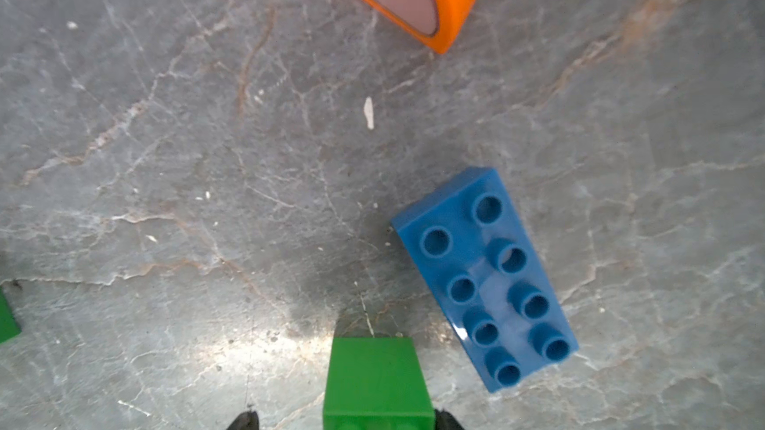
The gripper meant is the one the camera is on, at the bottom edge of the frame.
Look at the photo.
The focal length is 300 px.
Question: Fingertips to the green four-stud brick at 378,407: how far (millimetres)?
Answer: about 16 millimetres

